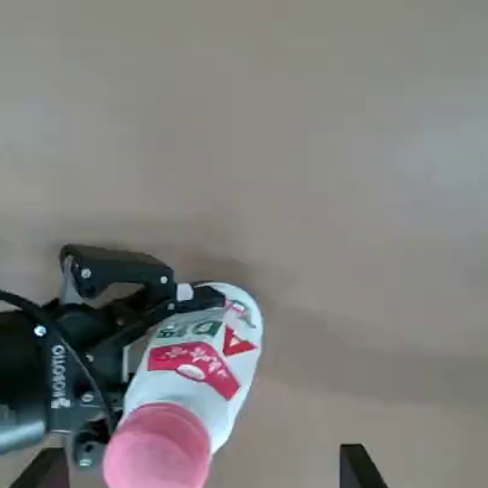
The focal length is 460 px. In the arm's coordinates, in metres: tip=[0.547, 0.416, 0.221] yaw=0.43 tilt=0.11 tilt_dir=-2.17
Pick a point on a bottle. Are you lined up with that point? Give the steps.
Bottle: at (188, 389)
Going straight down, the gripper lands at: (231, 374)
Error right in the image ≈ -0.015 m
Error up in the image ≈ 0.003 m
Image right, in the arm's axes = (cos(yaw), sin(yaw)) = (cos(0.43), sin(0.43)) = (0.909, 0.417)
Image up, in the arm's axes = (-sin(yaw), cos(yaw)) = (-0.417, 0.909)
Move = error right * image right + error up * image up = -0.015 * (0.909, 0.417) + 0.003 * (-0.417, 0.909) = (-0.015, -0.004) m
Goal = tip + move = (0.547, 0.416) + (-0.015, -0.004) = (0.532, 0.412) m
Distance to move = sqrt((-0.015)^2 + (-0.004)^2) = 0.016 m
Lined up (within 0.02 m)? 0.016 < 0.02, so yes
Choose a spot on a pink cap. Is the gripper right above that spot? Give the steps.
Pink cap: at (156, 463)
Going straight down, the gripper lands at: (231, 374)
Error right in the image ≈ -0.022 m
Error up in the image ≈ -0.014 m
Image right, in the arm's axes = (cos(yaw), sin(yaw)) = (cos(0.43), sin(0.43)) = (0.909, 0.417)
Image up, in the arm's axes = (-sin(yaw), cos(yaw)) = (-0.417, 0.909)
Move = error right * image right + error up * image up = -0.022 * (0.909, 0.417) + (-0.014) * (-0.417, 0.909) = (-0.014, -0.022) m
Goal = tip + move = (0.547, 0.416) + (-0.014, -0.022) = (0.533, 0.394) m
Distance to move = sqrt((-0.014)^2 + (-0.022)^2) = 0.026 m
Lined up (within 0.02 m)? 0.026 >= 0.02, so no
